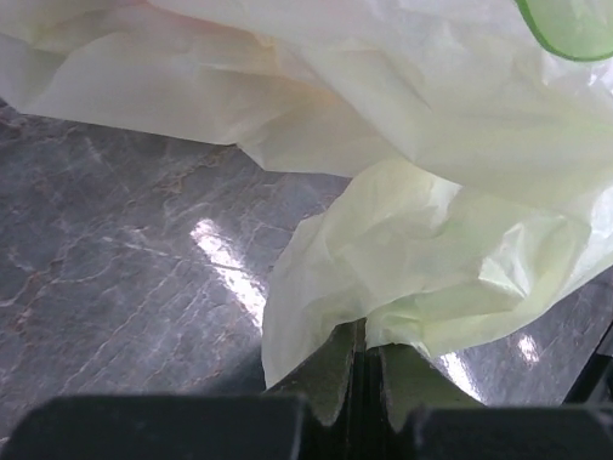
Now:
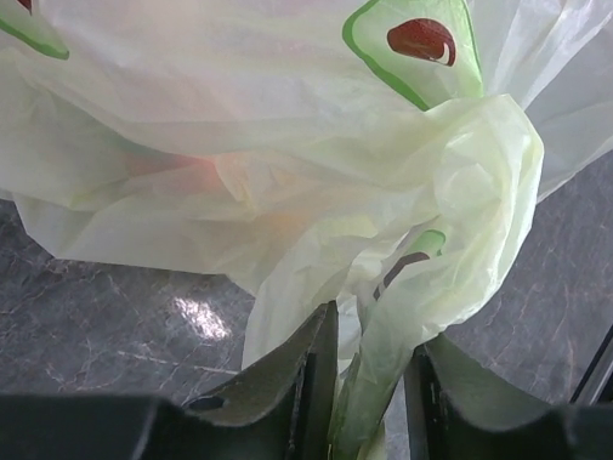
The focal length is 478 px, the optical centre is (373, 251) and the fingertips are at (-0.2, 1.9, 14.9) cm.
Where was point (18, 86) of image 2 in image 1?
out of view
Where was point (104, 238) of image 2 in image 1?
[82, 91]
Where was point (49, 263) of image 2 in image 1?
[0, 113]
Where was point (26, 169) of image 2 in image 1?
out of view
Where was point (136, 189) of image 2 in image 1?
[123, 25]
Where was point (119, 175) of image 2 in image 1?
[100, 3]
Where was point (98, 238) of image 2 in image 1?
[74, 91]
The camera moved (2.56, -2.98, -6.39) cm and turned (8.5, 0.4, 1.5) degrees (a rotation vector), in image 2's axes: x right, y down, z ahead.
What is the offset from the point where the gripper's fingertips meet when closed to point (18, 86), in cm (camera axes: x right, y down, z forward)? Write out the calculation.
Same point in image 1: out of view, so can't triangulate
Depth ≈ 23.7 cm
Right of the camera ≈ -17.9 cm
Down from the camera ≈ -8.3 cm
Offset = (right, down, depth) − fingertips = (-17.9, -8.3, 23.7) − (-0.2, 1.9, 14.9) = (-17.7, -10.2, 8.8) cm
Would closing now pinch that exact spot? no
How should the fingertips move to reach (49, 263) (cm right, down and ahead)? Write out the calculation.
Same point in image 1: (0, 113)
Lens distortion: small
Corrected for the turn = (0, 113) rotated by (-8.5, -0.4, -1.5) degrees = (3, 196)
Shift in y = 196 − 263 = -67 px
Pixels from centre = 196 − 251 = -55 px
Depth = (focal length × move down − pixels from centre × move ahead) ÷ shift = (478 × (-2.98) − (-55) × (-6.39)) ÷ (-67) = (-1424.44 − 351.45) ÷ (-67) = -1775.89 ÷ (-67) = 26.5 cm
Right of the camera ≈ -18.3 cm
Down from the camera ≈ 0.7 cm
Offset = (right, down, depth) − fingertips = (-18.3, 0.7, 26.5) − (-0.2, 1.9, 14.9) = (-18.1, -1.2, 11.6) cm
Would closing now pinch that exact spot? no
